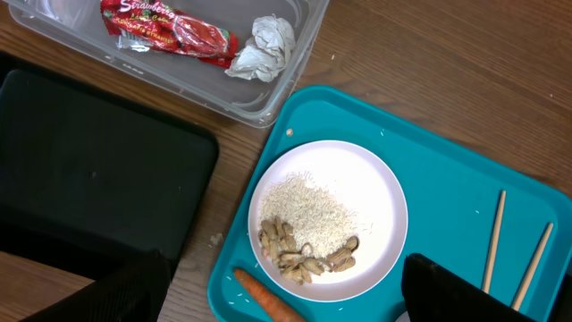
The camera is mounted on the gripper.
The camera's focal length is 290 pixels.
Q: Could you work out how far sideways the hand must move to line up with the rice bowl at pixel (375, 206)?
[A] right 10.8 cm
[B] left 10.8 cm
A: A
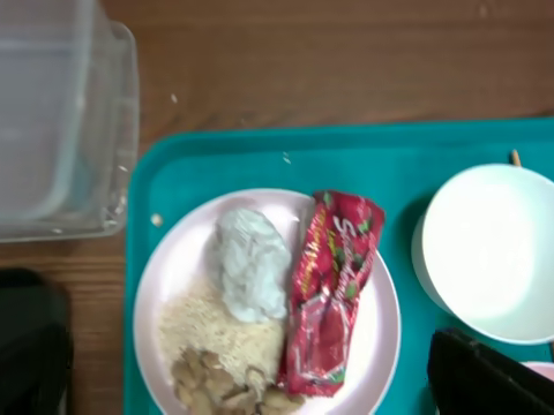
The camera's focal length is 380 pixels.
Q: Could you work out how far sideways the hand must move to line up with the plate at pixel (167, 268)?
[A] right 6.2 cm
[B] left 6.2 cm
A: B
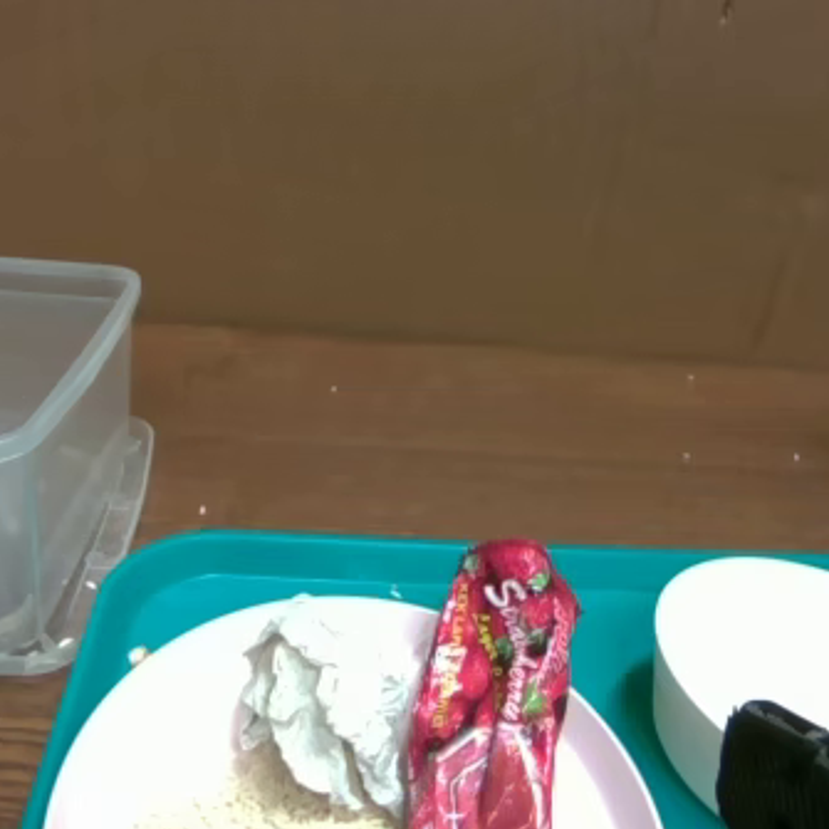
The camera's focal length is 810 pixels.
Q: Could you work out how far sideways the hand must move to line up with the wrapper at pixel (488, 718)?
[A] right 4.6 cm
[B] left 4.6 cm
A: A
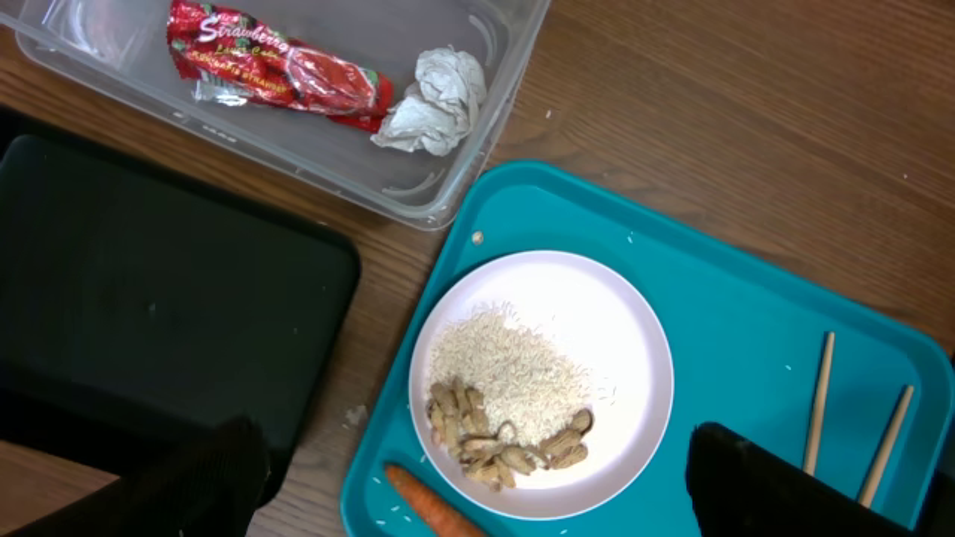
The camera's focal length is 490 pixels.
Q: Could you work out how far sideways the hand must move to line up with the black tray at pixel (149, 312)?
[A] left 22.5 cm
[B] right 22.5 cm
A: A
